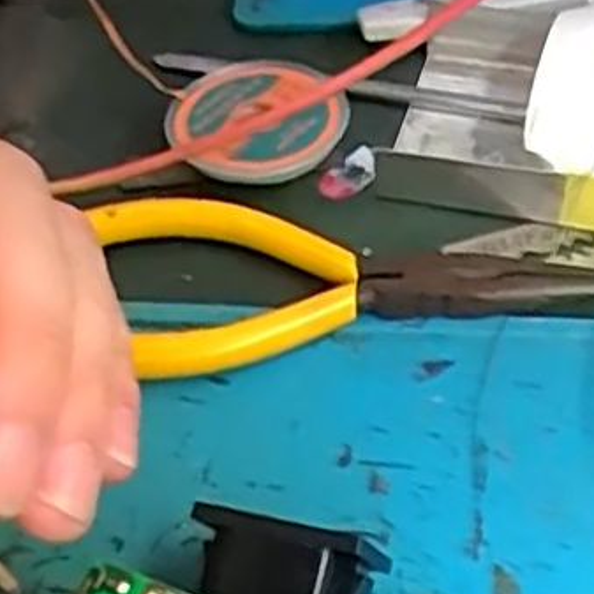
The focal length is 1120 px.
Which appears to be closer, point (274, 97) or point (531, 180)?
point (531, 180)

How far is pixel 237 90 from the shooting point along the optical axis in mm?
294

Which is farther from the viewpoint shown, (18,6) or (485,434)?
(18,6)

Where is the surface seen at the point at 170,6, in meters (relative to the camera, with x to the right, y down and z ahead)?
(-0.037, -0.086, 0.329)

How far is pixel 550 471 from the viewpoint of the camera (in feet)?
0.733

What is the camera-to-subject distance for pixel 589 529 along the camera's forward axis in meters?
0.215

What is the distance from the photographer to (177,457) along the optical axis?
0.760 ft

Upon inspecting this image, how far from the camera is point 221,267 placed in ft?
0.878

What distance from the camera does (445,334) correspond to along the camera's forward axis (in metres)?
0.246

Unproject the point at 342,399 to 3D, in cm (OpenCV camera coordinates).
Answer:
(1.0, 2.2, 23.9)

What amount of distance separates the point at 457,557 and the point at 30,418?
3.66 inches

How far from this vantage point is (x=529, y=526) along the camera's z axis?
21.7cm

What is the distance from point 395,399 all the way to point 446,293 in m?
0.028

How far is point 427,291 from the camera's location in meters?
0.248

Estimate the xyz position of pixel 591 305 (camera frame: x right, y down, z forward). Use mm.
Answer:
(64, 2, 244)

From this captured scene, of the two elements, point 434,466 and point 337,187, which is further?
point 337,187

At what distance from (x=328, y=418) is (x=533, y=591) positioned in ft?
0.177

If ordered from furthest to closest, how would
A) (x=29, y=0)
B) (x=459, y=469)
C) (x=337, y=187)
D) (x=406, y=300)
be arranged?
(x=29, y=0) → (x=337, y=187) → (x=406, y=300) → (x=459, y=469)

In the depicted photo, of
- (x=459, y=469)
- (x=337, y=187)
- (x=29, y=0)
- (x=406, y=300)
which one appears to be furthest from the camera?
(x=29, y=0)

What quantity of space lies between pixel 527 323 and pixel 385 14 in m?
0.106

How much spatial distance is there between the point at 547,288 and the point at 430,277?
26mm

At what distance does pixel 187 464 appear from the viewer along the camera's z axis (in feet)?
0.755
